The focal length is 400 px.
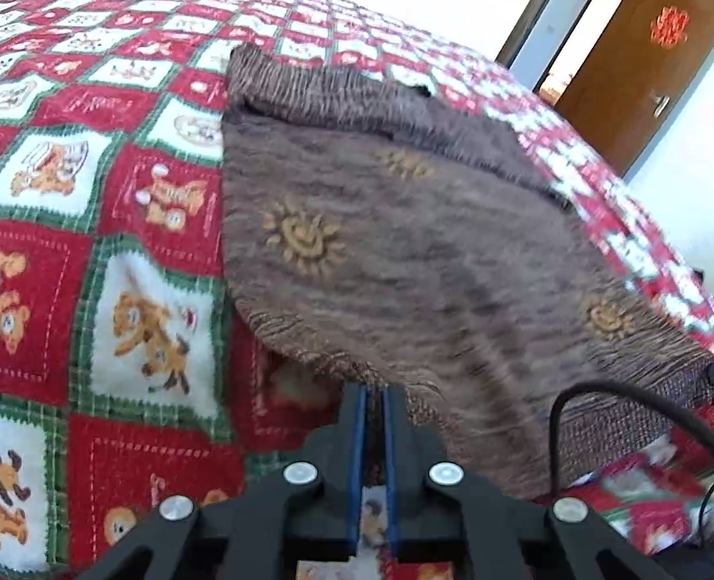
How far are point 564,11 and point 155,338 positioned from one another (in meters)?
4.897

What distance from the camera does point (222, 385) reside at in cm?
17.5

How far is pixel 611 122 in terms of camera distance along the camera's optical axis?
7.120ft

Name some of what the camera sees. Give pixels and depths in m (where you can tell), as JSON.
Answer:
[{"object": "brown sweater", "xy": [425, 266], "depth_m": 0.272}, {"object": "red-and-green quilt", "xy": [19, 266]}]

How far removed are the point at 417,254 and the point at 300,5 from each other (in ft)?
2.916

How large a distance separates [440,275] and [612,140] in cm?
272.2

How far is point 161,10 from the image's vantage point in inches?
19.14

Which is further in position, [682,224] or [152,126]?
[682,224]

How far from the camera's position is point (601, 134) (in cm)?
225.9

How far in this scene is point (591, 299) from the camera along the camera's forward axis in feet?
1.107

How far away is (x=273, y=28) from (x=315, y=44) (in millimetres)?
90

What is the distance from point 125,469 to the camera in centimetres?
14.1

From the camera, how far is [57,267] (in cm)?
16.1

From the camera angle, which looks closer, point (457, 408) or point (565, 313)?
point (457, 408)

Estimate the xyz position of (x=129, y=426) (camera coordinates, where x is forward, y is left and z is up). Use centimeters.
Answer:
(15.0, 10.2, -6.0)

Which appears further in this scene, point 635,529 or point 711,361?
point 711,361

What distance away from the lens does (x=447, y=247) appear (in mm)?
283

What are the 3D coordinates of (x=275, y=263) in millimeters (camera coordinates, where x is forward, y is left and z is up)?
(225, 46, 15)
